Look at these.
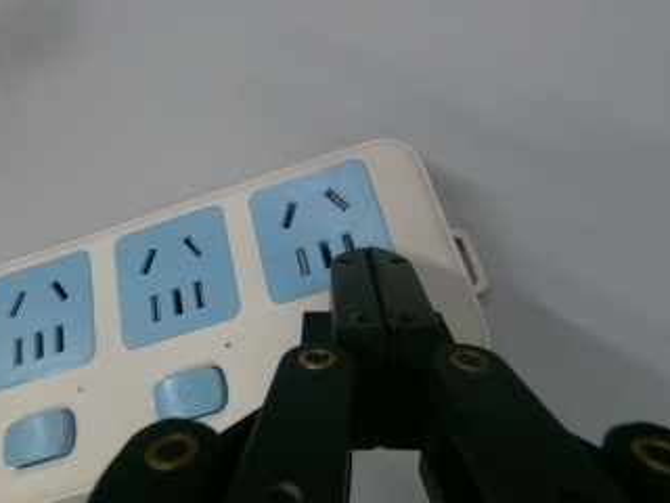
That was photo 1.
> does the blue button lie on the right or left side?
left
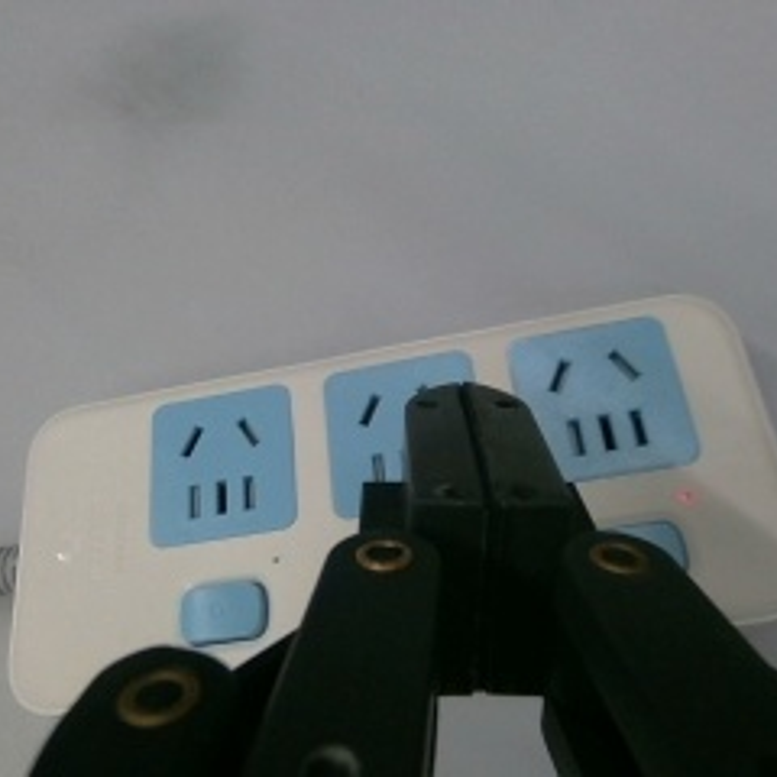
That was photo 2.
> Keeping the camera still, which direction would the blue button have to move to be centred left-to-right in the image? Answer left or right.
right
